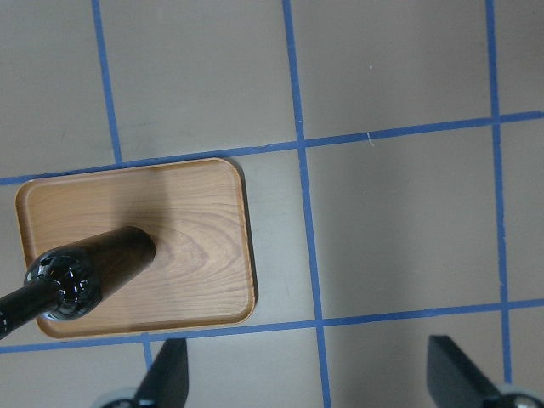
how much distance between gripper fingers and the bottle at [93, 272]
(in cm)
29.1 centimetres.

does the gripper need to shift left to line up with the tray at [204, 246]
Return a boolean.
True

What depth does the camera see the tray at [204, 246] at? (in cm)
52.7 centimetres.

